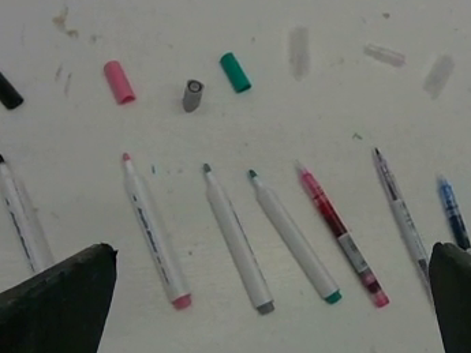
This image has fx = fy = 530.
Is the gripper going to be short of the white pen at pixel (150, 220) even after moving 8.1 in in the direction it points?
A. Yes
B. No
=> B
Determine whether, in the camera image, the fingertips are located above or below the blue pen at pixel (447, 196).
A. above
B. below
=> B
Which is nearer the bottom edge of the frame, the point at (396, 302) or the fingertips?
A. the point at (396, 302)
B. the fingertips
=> A
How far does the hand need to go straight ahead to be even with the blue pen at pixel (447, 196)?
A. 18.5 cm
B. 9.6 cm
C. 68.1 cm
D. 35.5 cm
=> A
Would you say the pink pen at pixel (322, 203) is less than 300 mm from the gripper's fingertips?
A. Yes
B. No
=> A
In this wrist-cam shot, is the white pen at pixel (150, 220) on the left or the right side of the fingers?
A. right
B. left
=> B
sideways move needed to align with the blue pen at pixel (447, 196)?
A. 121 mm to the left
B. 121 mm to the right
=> B
